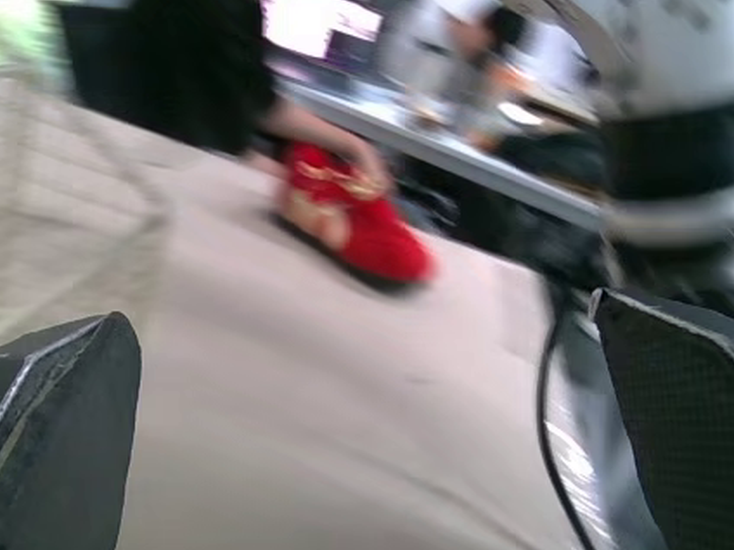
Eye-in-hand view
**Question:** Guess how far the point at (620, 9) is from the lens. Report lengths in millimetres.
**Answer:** Close to 256 millimetres.

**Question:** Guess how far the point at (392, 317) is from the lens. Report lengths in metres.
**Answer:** I'd estimate 0.496 metres.

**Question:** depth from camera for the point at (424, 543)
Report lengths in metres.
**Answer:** 0.301 metres or so.

